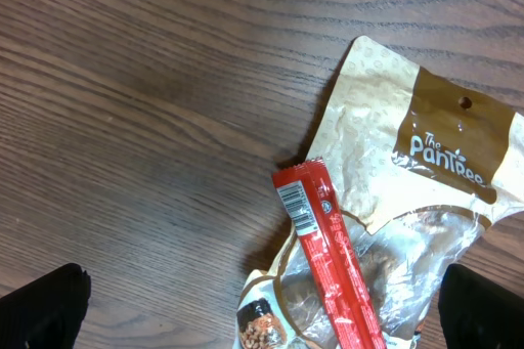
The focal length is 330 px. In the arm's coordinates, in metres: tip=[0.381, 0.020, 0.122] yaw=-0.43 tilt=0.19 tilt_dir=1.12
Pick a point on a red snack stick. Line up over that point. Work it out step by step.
Red snack stick: at (303, 183)
Spot straight below the gripper: (255, 165)
Offset right in the picture ~ 0.030 m
Offset up in the picture ~ -0.005 m
Picture right, in the arm's axes = (cos(yaw), sin(yaw)) = (cos(-0.43), sin(-0.43)) = (0.909, -0.417)
Picture up, in the arm's axes = (-sin(yaw), cos(yaw)) = (0.417, 0.909)
Move = offset right * picture right + offset up * picture up = 0.030 * (0.909, -0.417) + (-0.005) * (0.417, 0.909) = (0.025, -0.017) m
Goal = tip + move = (0.381, 0.020) + (0.025, -0.017) = (0.406, 0.003) m
Length of the move = sqrt(0.025**2 + (-0.017)**2) = 0.030 m
Lined up to begin with (within 0.02 m)? 0.030 >= 0.02, so no
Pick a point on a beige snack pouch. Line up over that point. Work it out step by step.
Beige snack pouch: at (439, 160)
Spot straight below the gripper: (255, 165)
Offset right in the picture ~ 0.108 m
Offset up in the picture ~ 0.012 m
Picture right, in the arm's axes = (cos(yaw), sin(yaw)) = (cos(-0.43), sin(-0.43)) = (0.909, -0.417)
Picture up, in the arm's axes = (-sin(yaw), cos(yaw)) = (0.417, 0.909)
Move = offset right * picture right + offset up * picture up = 0.108 * (0.909, -0.417) + 0.012 * (0.417, 0.909) = (0.103, -0.034) m
Goal = tip + move = (0.381, 0.020) + (0.103, -0.034) = (0.484, -0.014) m
Length of the move = sqrt(0.103**2 + (-0.034)**2) = 0.108 m
Lined up to begin with (within 0.02 m)? 0.108 >= 0.02, so no
